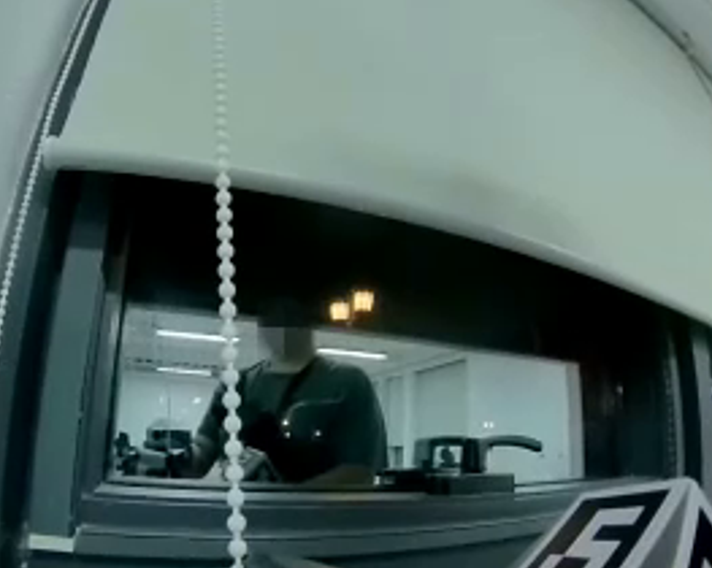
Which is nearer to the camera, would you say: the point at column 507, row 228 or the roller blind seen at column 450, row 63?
the point at column 507, row 228
